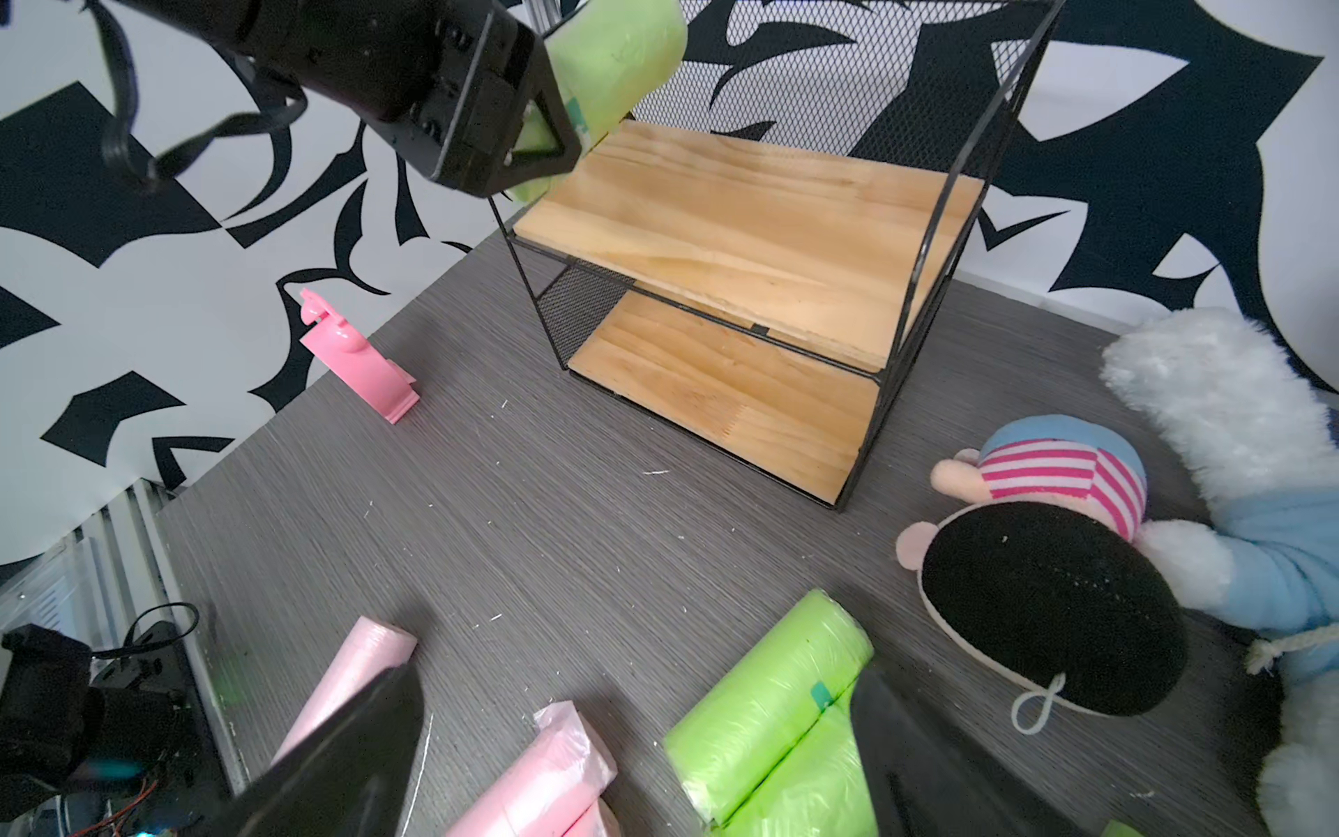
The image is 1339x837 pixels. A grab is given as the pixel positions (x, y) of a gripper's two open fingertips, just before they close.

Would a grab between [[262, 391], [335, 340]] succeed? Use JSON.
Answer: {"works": false, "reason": "finger_hits_object"}

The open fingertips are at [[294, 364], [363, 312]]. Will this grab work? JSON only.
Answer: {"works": true}

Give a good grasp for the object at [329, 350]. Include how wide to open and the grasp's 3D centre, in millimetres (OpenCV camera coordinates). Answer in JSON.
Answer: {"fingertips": [[309, 365], [361, 322]], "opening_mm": 62, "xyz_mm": [-309, -73, 470]}

